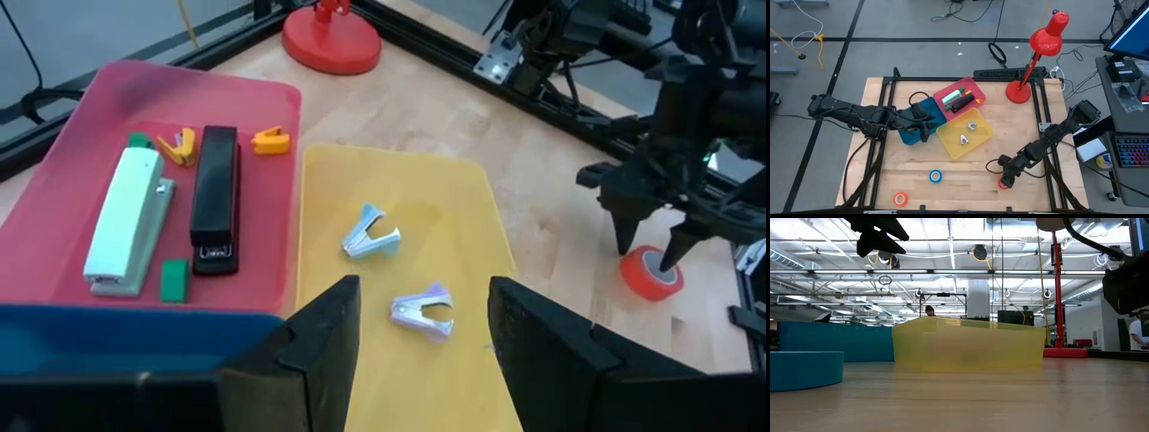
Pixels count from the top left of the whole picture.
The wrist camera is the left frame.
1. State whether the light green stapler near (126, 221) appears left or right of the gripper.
Left.
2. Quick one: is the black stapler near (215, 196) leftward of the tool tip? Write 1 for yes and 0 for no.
1
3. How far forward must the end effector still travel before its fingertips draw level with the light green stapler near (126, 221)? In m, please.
0.180 m.
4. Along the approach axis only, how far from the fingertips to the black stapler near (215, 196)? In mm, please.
207 mm.
